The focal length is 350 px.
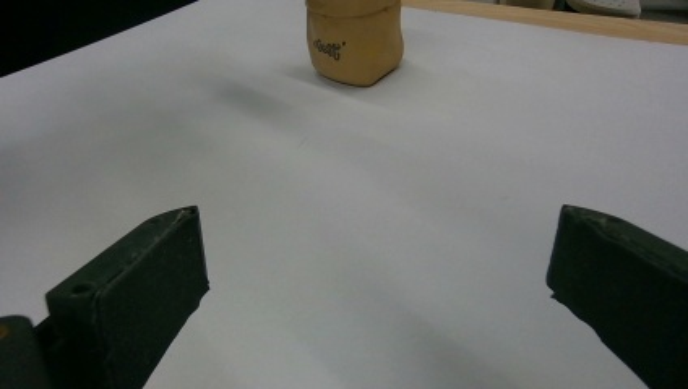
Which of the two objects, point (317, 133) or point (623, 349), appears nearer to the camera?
point (623, 349)

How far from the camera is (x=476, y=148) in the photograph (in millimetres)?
224

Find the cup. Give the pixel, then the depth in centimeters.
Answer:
[352, 41], 27.2 centimeters

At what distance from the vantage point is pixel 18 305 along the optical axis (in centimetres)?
19.0

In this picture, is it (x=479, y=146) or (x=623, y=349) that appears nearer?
(x=623, y=349)

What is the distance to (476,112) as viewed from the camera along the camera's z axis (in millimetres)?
251

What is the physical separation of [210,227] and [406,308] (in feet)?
0.408

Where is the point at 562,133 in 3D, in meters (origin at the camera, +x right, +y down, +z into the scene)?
(0.138, -0.038, 0.221)

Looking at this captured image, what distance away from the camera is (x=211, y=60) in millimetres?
396

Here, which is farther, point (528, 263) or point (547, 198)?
point (547, 198)

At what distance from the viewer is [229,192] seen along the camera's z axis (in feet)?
0.756

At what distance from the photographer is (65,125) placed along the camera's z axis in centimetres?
33.5

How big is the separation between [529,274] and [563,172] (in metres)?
0.075

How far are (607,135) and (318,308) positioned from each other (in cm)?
20.1

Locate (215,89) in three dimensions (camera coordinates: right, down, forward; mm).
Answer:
(-124, -101, 341)

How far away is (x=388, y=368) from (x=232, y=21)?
49.3cm

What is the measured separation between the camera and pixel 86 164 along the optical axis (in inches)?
11.10

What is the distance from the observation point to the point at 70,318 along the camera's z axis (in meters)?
0.055
